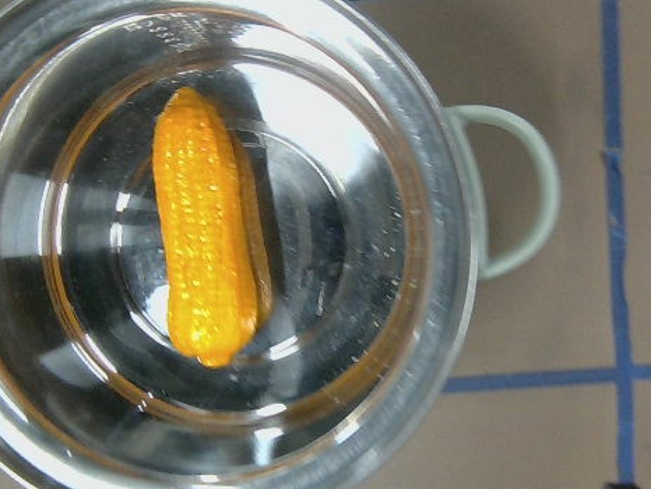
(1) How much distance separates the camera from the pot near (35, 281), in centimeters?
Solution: 31.3cm
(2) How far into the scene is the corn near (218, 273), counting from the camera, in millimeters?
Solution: 314mm
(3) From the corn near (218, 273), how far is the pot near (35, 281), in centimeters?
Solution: 8.8cm
